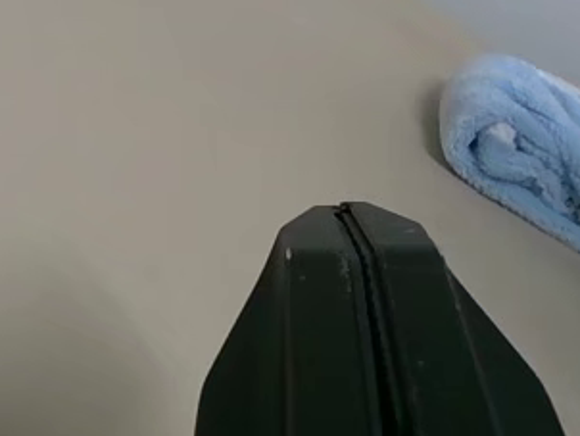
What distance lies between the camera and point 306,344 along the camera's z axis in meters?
0.067

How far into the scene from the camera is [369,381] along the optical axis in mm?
65

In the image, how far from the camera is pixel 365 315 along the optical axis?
7.0cm

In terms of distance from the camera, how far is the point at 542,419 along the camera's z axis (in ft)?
0.213

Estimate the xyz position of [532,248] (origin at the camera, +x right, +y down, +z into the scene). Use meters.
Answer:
(0.117, 0.014, 0.372)

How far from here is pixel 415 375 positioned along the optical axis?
6.4 cm

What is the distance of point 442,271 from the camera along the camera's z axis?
0.075 m

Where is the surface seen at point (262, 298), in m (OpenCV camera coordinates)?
(-0.003, 0.008, 0.075)

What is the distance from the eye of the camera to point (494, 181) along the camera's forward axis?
386 mm

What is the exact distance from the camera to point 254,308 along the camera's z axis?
2.92 inches

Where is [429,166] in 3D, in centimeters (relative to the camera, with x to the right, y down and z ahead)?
(6.9, -2.6, 38.1)

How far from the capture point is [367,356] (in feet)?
0.219
